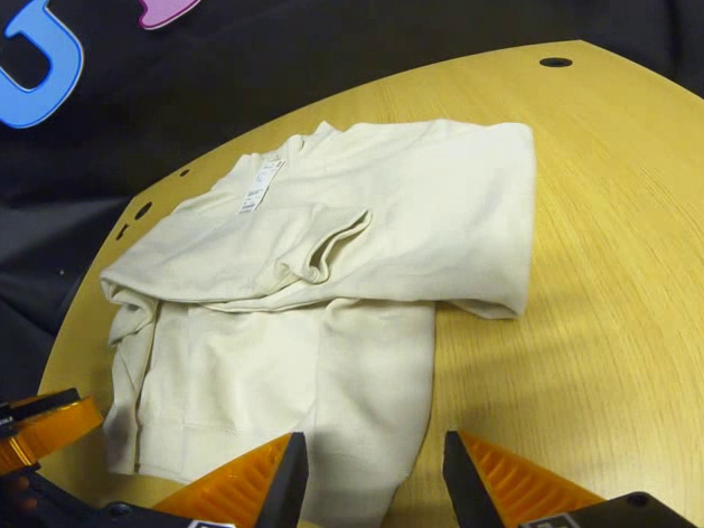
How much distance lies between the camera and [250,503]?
8.5 centimetres

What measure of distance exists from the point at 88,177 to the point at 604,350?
3.280ft

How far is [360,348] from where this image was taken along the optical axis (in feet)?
0.703

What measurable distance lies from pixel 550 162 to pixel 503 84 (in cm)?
25.0

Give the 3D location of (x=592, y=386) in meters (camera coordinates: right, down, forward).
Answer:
(0.128, 0.072, 0.149)

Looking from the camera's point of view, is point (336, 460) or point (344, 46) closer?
point (336, 460)

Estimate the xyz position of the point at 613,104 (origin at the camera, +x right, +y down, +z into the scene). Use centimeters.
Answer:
(30.3, -22.0, 29.9)

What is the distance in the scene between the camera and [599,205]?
222 mm

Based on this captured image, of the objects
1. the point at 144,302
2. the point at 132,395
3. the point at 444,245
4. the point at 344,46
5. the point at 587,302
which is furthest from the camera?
the point at 344,46

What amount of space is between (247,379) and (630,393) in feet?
0.846

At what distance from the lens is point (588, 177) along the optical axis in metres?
0.245

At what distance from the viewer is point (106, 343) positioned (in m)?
0.411

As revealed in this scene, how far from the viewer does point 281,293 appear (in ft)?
0.937

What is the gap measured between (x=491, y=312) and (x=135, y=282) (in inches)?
13.07

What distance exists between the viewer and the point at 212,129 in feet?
2.231

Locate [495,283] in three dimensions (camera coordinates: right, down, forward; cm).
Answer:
(8.1, 1.2, 19.3)

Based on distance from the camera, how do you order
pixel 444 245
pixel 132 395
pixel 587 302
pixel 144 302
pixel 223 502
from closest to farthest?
1. pixel 223 502
2. pixel 587 302
3. pixel 444 245
4. pixel 132 395
5. pixel 144 302

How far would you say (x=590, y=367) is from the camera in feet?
0.515

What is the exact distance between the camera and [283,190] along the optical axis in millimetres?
445

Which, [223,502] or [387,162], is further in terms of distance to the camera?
[387,162]

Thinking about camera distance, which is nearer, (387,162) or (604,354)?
(604,354)

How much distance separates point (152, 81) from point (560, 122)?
66.8 centimetres

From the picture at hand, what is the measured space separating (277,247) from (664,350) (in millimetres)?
325
